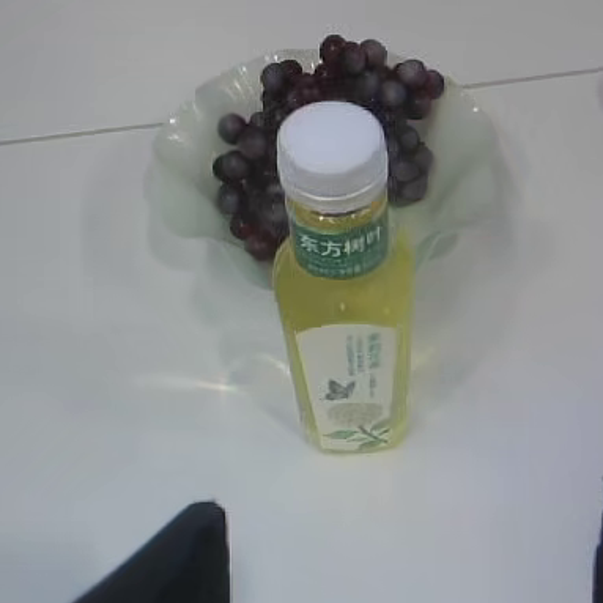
To be in line with the white cap, the fingertips should slide 2.8cm to the left.
The white cap lies at roughly 28.0cm from the camera.
Aiming the end effector at the white cap requires, in the camera image, a move up.
To reach the green label, the hand has to go left.
The remaining forward travel before the fingers are even with the green label is 20.0cm.
